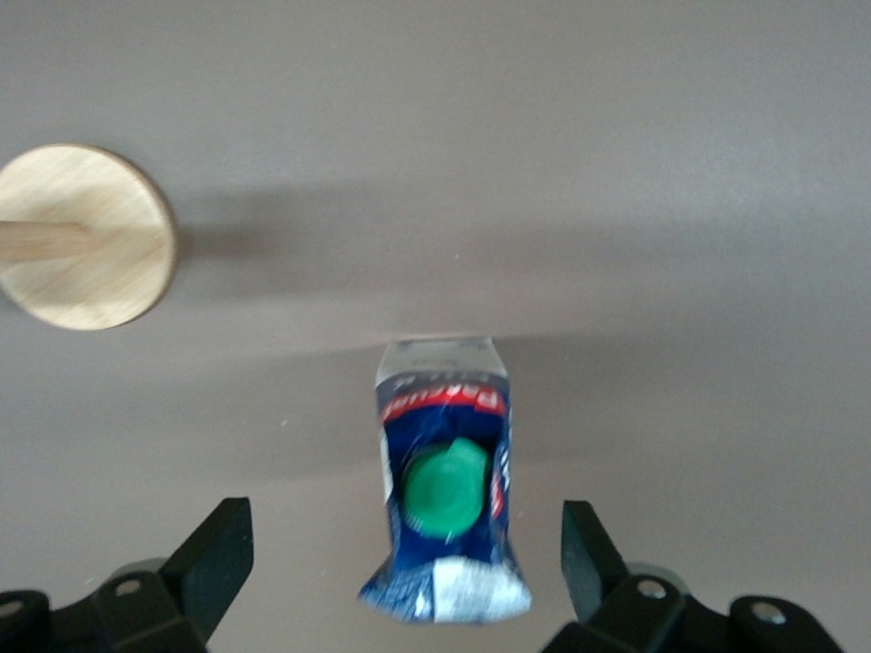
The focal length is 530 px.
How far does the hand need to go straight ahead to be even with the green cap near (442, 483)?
approx. 3.1 centimeters
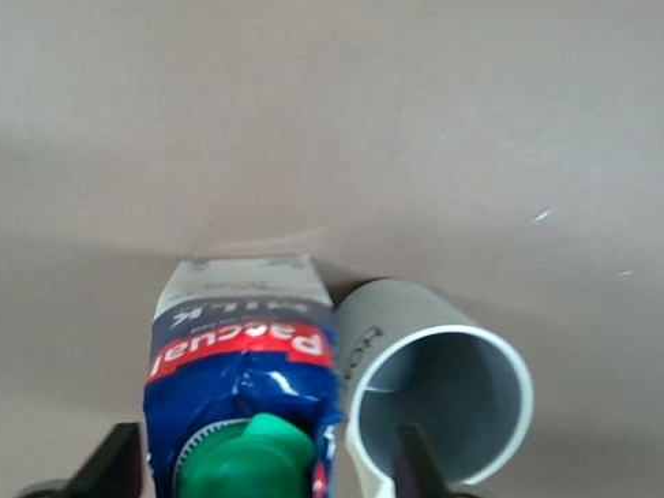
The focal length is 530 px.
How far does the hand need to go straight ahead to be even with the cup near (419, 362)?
approx. 15.4 centimeters
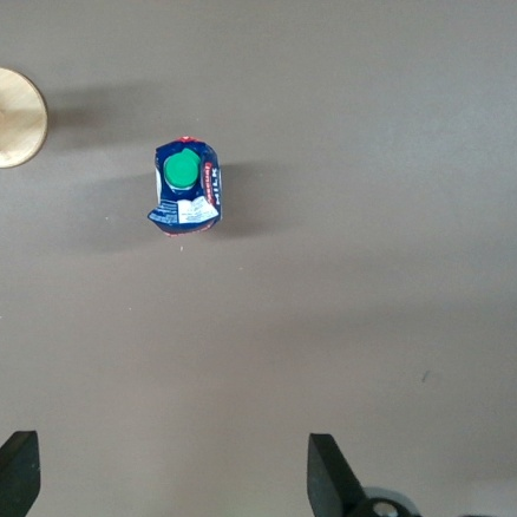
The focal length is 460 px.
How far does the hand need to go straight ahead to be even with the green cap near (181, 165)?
approx. 26.8 centimeters
